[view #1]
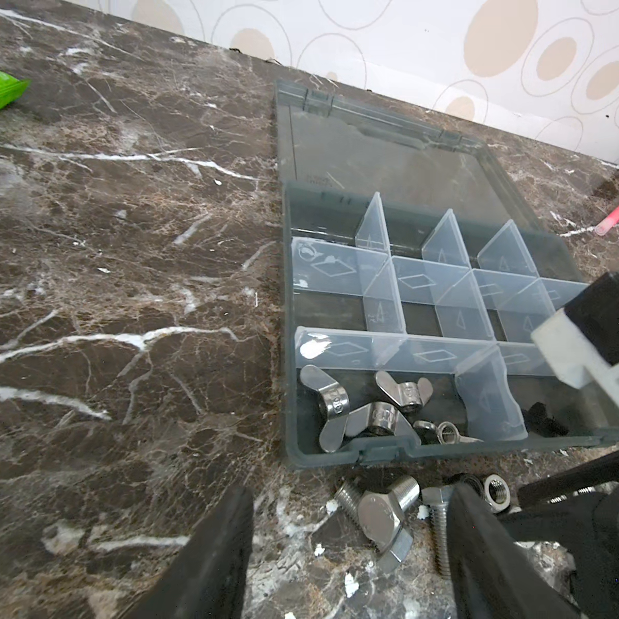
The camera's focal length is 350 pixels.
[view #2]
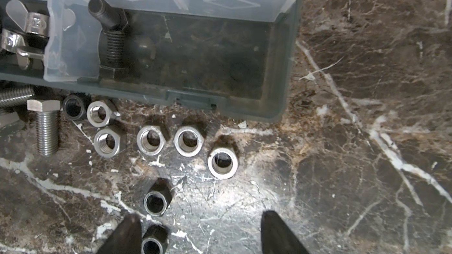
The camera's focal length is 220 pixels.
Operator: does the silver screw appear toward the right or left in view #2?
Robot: left
